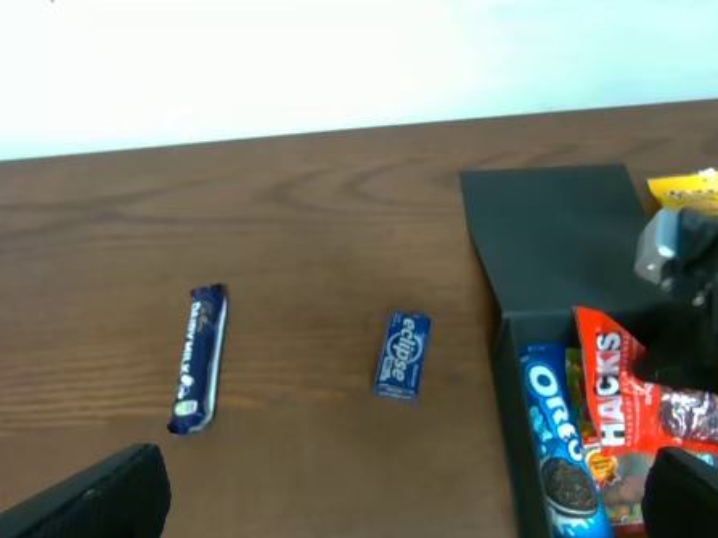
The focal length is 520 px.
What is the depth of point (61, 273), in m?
0.542
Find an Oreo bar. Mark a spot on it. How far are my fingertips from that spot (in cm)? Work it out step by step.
Where the fingertips would meet: pixel (397, 474), depth ≈ 9.5 cm
Oreo bar: pixel (582, 529), depth ≈ 35.7 cm
Ahead = object depth − fingertip depth = 35.7 − 9.5 = 26.2 cm
Right of the fingertips ≈ 12.5 cm
Down from the fingertips ≈ 13.2 cm
Distance = √(ahead² + right² + down²) = √(26.2² + 12.5² + 13.2²) = 31.9 cm
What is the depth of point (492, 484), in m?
0.428
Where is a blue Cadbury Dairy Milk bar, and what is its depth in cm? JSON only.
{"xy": [208, 320], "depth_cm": 48.4}
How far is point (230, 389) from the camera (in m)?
0.472
